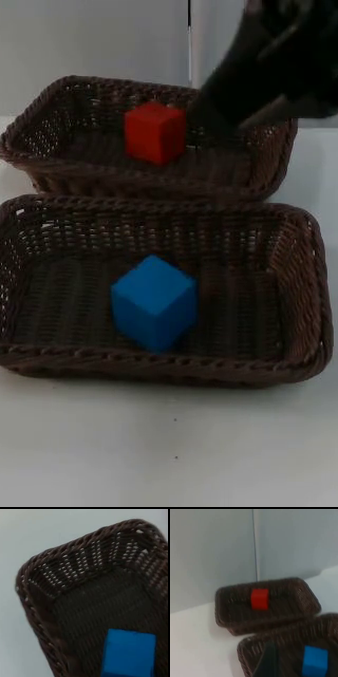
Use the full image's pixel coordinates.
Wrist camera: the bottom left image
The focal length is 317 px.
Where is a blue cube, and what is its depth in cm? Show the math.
Pixel: (128, 657)
Edge pixels: (103, 655), (154, 661)
Size in the image = sqrt((154 - 103)^2 + (661 - 655)^2) = 51 px
Real size ≈ 5.3 cm
Distance from the camera = focal length * real size / size in the image = 317 * 5.3 / 51 = 32.9 cm
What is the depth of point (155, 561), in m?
0.404
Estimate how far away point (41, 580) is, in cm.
40.1
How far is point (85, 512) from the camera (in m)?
0.495
